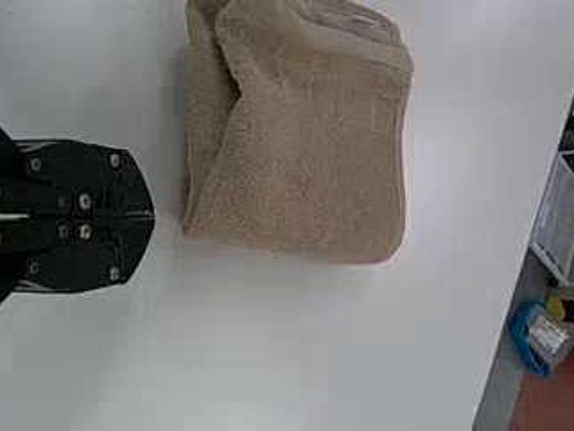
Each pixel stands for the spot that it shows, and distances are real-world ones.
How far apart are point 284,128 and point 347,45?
0.078 metres

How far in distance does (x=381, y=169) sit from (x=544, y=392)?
2257 millimetres

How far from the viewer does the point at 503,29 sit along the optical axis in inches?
18.61

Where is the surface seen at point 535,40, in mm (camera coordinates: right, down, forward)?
(328, -231, 511)

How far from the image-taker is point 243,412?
0.274 metres

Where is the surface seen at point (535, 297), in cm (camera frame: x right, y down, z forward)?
(124.0, 40.8, 194.1)

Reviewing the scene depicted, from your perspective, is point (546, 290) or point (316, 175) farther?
point (546, 290)

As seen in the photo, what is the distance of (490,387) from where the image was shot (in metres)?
1.722

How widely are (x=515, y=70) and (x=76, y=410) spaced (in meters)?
0.563

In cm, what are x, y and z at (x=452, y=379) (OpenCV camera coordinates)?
(16.6, 16.4, 38.9)

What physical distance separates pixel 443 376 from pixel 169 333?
0.912 ft

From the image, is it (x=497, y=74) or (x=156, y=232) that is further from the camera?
(x=497, y=74)

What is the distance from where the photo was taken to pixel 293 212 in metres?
0.251

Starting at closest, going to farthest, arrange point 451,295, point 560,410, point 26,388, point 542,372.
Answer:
point 26,388 < point 451,295 < point 542,372 < point 560,410

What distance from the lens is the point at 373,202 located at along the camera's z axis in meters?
0.280

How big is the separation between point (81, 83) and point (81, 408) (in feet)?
0.628

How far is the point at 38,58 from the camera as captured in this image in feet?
0.725

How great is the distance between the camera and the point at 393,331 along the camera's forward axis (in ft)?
1.155

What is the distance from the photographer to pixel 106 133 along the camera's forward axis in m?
0.238

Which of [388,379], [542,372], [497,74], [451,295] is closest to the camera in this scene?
[388,379]

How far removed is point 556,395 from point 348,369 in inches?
90.48

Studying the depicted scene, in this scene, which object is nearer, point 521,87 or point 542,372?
point 521,87

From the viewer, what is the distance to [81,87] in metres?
0.232
